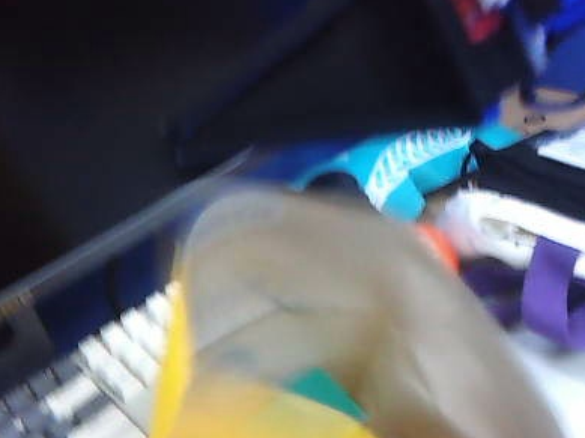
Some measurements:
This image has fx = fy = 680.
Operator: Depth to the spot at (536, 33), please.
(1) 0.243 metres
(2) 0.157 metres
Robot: (2)
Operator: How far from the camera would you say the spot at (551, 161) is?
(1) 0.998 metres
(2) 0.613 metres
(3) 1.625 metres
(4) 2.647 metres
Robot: (2)
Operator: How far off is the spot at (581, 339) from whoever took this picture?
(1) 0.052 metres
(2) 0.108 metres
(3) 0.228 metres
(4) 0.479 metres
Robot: (4)
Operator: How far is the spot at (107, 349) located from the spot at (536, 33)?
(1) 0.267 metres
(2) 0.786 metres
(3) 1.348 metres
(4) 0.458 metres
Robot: (4)
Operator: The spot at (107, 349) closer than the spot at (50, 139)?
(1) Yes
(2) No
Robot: (2)
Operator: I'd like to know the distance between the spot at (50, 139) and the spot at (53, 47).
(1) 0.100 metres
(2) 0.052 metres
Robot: (2)
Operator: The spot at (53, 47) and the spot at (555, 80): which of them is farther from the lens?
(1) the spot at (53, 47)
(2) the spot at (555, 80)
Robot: (2)
